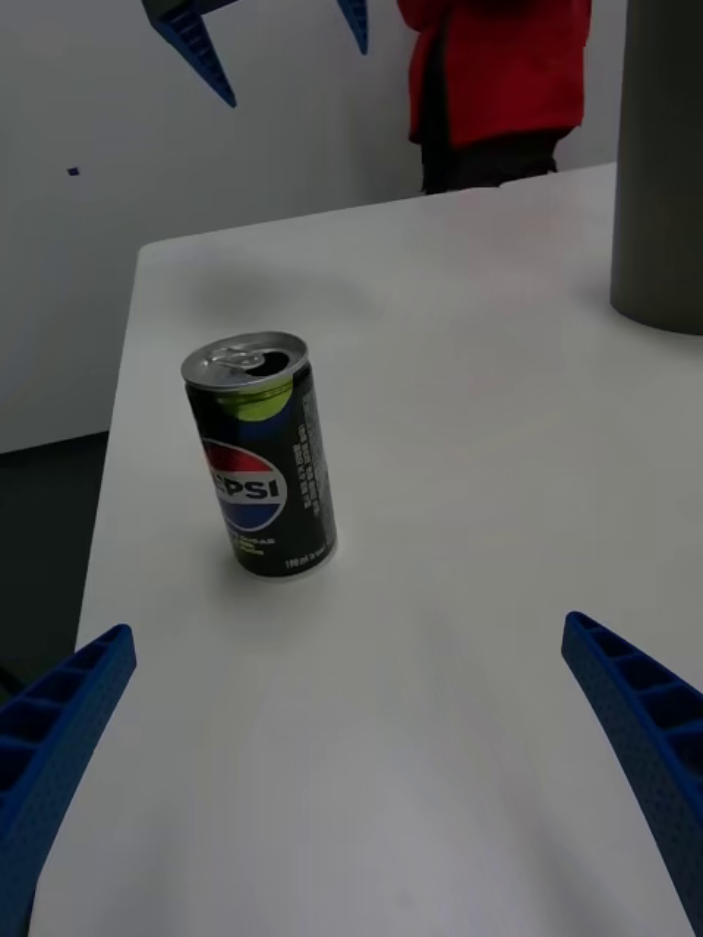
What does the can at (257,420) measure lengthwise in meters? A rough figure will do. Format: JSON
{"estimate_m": 0.11}
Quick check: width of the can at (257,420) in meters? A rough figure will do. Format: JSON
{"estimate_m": 0.05}
